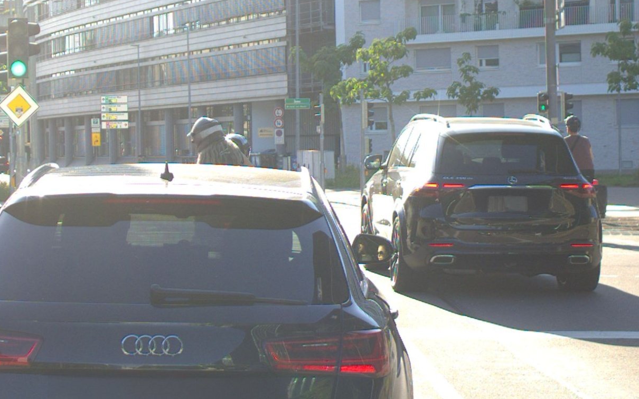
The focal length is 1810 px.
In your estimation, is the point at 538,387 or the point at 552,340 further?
the point at 552,340

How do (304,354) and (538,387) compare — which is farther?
(538,387)

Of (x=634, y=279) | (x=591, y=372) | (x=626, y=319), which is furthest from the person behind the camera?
(x=634, y=279)

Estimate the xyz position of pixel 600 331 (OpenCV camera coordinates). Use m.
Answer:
(2.30, 1.07, 14.92)

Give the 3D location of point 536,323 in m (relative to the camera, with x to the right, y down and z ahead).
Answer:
(1.84, 1.04, 15.43)

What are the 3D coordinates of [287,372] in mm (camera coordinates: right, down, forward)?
(-106, 568, 5974)

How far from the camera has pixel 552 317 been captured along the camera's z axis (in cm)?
1580

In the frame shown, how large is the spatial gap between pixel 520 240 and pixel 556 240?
1.18ft

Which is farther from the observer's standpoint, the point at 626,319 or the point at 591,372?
the point at 626,319

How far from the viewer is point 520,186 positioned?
16.9 metres

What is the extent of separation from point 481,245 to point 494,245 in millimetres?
111

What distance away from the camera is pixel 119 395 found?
590 cm

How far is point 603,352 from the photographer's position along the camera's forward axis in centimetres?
1340

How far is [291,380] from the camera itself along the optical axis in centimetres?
594

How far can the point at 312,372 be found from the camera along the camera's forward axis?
5913 millimetres

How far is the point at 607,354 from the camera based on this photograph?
13284 mm

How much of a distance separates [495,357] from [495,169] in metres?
4.18

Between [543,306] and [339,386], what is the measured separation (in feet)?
36.2

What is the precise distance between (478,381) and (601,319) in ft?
14.0

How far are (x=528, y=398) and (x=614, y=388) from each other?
703 mm

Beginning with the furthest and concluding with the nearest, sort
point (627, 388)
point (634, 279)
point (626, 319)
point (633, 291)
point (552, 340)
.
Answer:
point (634, 279)
point (633, 291)
point (626, 319)
point (552, 340)
point (627, 388)

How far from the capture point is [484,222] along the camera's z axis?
55.4ft

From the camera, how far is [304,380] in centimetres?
594
